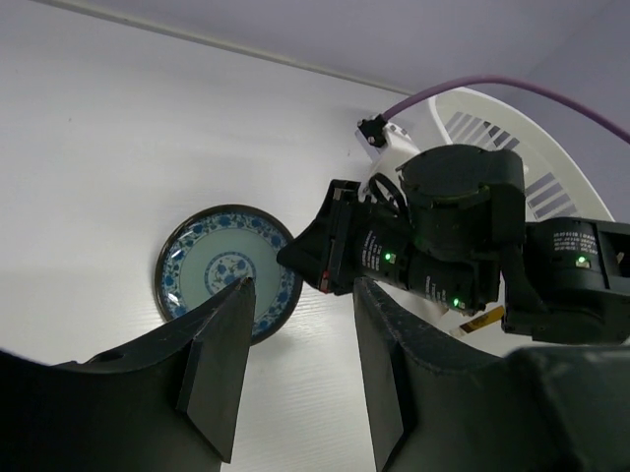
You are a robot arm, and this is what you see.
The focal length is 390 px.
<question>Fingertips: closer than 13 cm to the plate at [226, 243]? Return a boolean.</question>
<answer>False</answer>
